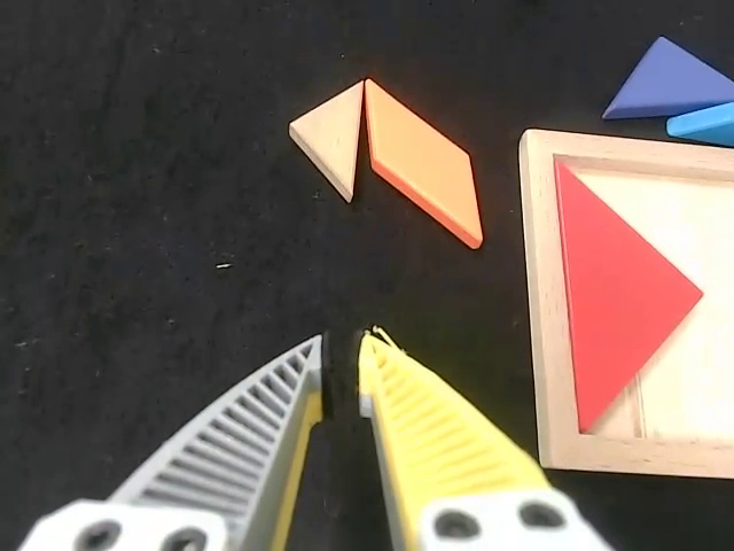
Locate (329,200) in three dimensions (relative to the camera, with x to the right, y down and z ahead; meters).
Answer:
(-0.009, -0.025, 0.187)

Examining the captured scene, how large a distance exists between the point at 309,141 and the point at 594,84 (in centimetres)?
12.1

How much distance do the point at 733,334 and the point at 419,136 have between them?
5.13 inches

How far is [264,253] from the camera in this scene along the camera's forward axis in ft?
0.584

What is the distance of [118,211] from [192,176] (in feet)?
0.089

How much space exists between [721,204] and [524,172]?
3.07 inches

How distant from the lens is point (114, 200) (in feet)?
0.588

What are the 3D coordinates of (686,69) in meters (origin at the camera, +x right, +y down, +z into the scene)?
(0.133, -0.080, 0.209)

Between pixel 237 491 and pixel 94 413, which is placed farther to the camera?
pixel 94 413

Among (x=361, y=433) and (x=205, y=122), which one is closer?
(x=361, y=433)

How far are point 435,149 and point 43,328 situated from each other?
0.142 m

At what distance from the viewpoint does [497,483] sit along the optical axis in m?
0.085

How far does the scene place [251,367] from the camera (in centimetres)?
16.5

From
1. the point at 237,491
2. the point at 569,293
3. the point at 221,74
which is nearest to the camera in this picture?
the point at 237,491

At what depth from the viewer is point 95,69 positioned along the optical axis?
0.640 feet

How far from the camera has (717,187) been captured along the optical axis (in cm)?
20.2

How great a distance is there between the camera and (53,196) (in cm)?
17.8

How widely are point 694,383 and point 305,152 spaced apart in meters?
0.156

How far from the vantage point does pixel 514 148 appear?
20.1cm

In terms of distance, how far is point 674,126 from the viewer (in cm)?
20.7

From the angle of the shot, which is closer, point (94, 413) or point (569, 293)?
point (94, 413)

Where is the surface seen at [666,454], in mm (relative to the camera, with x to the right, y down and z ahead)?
(98, 58, 165)

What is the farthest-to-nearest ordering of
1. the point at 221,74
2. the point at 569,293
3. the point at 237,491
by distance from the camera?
the point at 221,74 → the point at 569,293 → the point at 237,491
